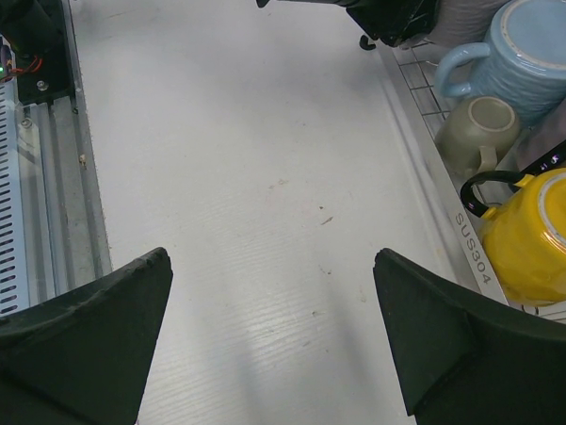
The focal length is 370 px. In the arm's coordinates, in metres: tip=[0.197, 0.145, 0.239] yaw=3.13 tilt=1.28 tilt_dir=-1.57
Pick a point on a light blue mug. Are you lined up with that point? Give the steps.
Light blue mug: pixel (525, 67)
Where the gripper would land, going straight down: (285, 321)
Error right in the picture ≈ 0.206 m
Error up in the picture ≈ 0.191 m
Picture right, in the arm's axes = (cos(yaw), sin(yaw)) = (cos(3.13), sin(3.13)) = (-1.000, 0.012)
Picture up, in the arm's axes = (-sin(yaw), cos(yaw)) = (-0.012, -1.000)
Move = error right * picture right + error up * picture up = 0.206 * (-1.000, 0.012) + 0.191 * (-0.012, -1.000) = (-0.208, -0.189) m
Target = tip + move = (0.197, 0.145) + (-0.208, -0.189) = (-0.011, -0.044) m
Distance to move = sqrt((-0.208)^2 + (-0.189)^2) = 0.281 m
Lined up (within 0.02 m)? 0.281 >= 0.02, so no
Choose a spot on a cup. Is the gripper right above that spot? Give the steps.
Cup: pixel (478, 133)
Where the gripper would land, going straight down: (285, 321)
Error right in the picture ≈ 0.173 m
Error up in the picture ≈ 0.148 m
Picture right, in the arm's axes = (cos(yaw), sin(yaw)) = (cos(3.13), sin(3.13)) = (-1.000, 0.012)
Picture up, in the arm's axes = (-sin(yaw), cos(yaw)) = (-0.012, -1.000)
Move = error right * picture right + error up * picture up = 0.173 * (-1.000, 0.012) + 0.148 * (-0.012, -1.000) = (-0.175, -0.146) m
Target = tip + move = (0.197, 0.145) + (-0.175, -0.146) = (0.022, -0.001) m
Distance to move = sqrt((-0.175)^2 + (-0.146)^2) = 0.228 m
Lined up (within 0.02 m)? 0.228 >= 0.02, so no
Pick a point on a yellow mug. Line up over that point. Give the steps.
Yellow mug: pixel (529, 234)
Where the gripper would land, going straight down: (285, 321)
Error right in the picture ≈ 0.173 m
Error up in the picture ≈ 0.043 m
Picture right, in the arm's axes = (cos(yaw), sin(yaw)) = (cos(3.13), sin(3.13)) = (-1.000, 0.012)
Picture up, in the arm's axes = (-sin(yaw), cos(yaw)) = (-0.012, -1.000)
Move = error right * picture right + error up * picture up = 0.173 * (-1.000, 0.012) + 0.043 * (-0.012, -1.000) = (-0.174, -0.041) m
Target = tip + move = (0.197, 0.145) + (-0.174, -0.041) = (0.023, 0.104) m
Distance to move = sqrt((-0.174)^2 + (-0.041)^2) = 0.179 m
Already lined up (within 0.02 m)? 0.179 >= 0.02, so no
